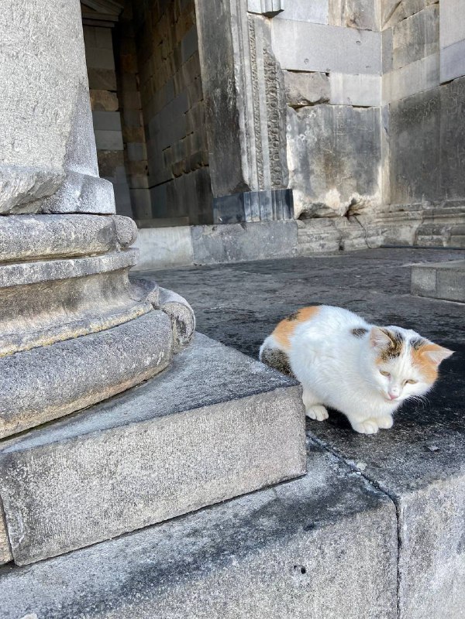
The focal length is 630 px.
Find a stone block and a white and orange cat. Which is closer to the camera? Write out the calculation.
Stone block: at (415, 148), depth: about 397.1 cm
White and orange cat: at (353, 364), depth: about 110.0 cm
Compare the depths: 110.0 < 397.1
Closer to the camera: white and orange cat
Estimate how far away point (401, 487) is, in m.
0.954
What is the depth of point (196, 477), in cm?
94.2
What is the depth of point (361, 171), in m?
4.185
